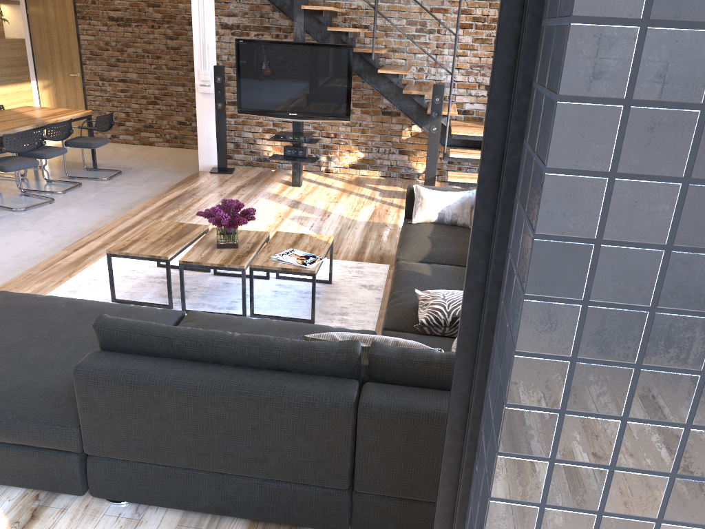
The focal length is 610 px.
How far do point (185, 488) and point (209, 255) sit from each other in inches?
70.9

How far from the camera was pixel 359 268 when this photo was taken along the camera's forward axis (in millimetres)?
4585

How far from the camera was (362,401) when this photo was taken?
1.96 m

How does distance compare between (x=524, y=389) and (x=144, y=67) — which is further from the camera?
(x=144, y=67)

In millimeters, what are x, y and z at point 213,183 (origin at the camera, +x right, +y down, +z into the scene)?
(-1543, -999, 6754)

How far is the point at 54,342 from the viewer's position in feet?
8.55

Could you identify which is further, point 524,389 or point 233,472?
point 233,472

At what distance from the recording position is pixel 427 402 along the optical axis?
1.96 meters

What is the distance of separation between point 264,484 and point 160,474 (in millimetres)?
377

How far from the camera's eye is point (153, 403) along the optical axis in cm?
206

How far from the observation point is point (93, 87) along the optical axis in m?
9.32

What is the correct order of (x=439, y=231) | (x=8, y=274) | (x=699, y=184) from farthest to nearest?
(x=8, y=274) → (x=439, y=231) → (x=699, y=184)

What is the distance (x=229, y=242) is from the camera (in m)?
3.83

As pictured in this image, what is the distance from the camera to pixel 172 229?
4.13 metres

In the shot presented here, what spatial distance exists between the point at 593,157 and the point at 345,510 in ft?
6.26

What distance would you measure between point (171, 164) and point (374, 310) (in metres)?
5.48

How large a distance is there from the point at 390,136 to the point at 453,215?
310cm

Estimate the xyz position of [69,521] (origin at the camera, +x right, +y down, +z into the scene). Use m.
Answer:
(-1.01, 0.88, 2.19)

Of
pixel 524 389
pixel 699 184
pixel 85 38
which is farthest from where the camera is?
pixel 85 38

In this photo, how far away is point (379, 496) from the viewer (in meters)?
2.07

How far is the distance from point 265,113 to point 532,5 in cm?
615

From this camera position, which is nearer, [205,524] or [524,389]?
[524,389]

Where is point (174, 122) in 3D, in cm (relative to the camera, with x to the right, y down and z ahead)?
(-272, -232, 935)
